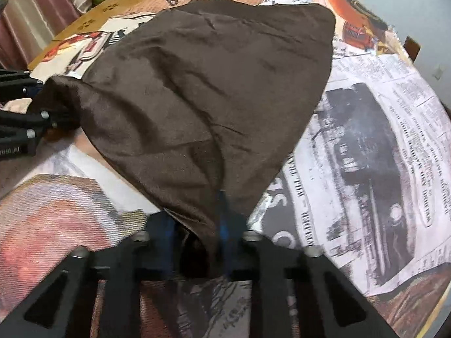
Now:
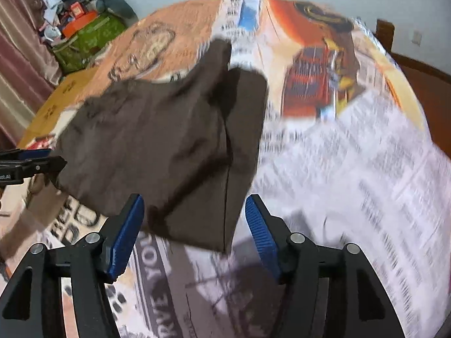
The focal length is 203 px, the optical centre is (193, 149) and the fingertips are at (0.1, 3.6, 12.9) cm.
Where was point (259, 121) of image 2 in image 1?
[330, 38]
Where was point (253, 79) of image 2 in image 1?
[328, 13]
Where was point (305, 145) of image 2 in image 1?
[359, 60]
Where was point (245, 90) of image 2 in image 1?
[324, 17]
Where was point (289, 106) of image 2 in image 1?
[347, 39]
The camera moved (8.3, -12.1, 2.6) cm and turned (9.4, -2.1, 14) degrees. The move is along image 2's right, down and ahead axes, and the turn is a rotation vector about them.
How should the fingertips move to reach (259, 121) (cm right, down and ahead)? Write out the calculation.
Match in image 1: (330, 38)
Lens distortion: too large to triangulate
Estimated depth: about 16.5 cm
Right of the camera: about 5.6 cm
Down from the camera: about -2.4 cm
Offset = (right, down, depth) - fingertips = (5.6, -2.4, 16.5) - (0.1, 3.6, 12.9) = (5.5, -6.0, 3.6) cm
Between the fingers? no
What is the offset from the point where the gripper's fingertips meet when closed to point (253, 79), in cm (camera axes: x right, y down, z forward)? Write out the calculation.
Match in image 1: (328, 13)
Lens distortion: too large to triangulate
Estimated depth: about 18.1 cm
Right of the camera: about 5.8 cm
Down from the camera: about -6.8 cm
Offset = (right, down, depth) - fingertips = (5.8, -6.8, 18.1) - (0.1, 3.6, 12.9) = (5.7, -10.4, 5.2) cm
Between the fingers? no
